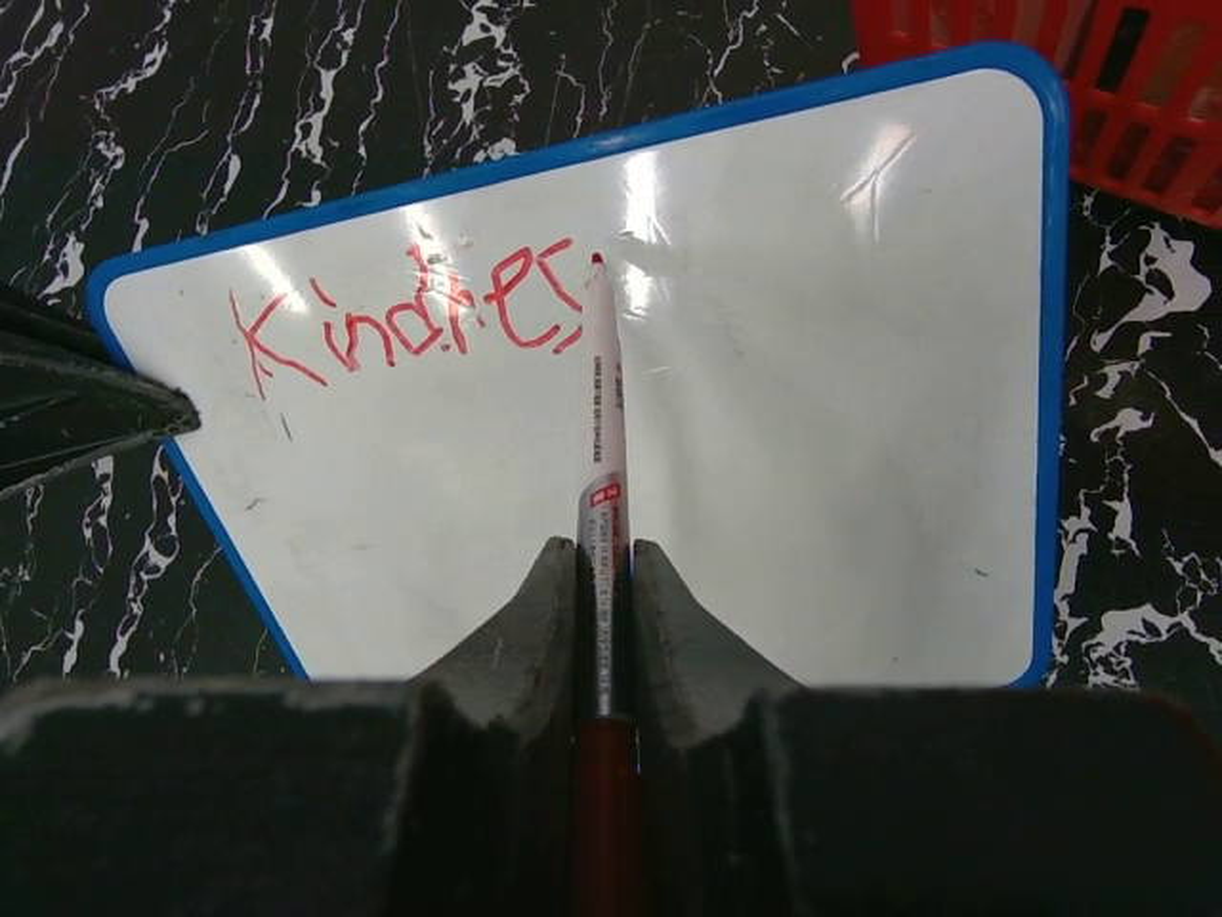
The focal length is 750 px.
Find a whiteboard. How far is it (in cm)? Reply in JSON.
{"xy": [833, 253], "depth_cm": 20.4}
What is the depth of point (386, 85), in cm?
43.1
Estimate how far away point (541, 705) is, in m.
0.07
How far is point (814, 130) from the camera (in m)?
0.19
